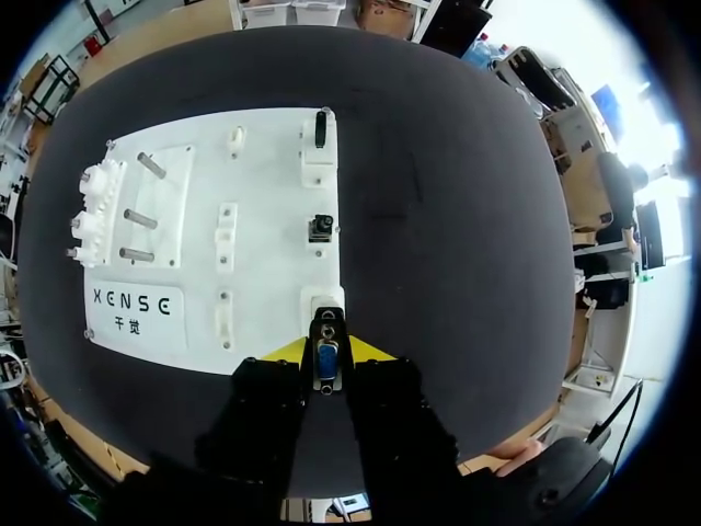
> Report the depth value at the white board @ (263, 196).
185 millimetres
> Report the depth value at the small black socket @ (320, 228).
164 millimetres
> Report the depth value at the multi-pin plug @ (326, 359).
100 millimetres
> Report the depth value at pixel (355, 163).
210 millimetres
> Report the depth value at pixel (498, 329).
219 millimetres
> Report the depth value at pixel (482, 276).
221 millimetres
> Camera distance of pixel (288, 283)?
181 millimetres
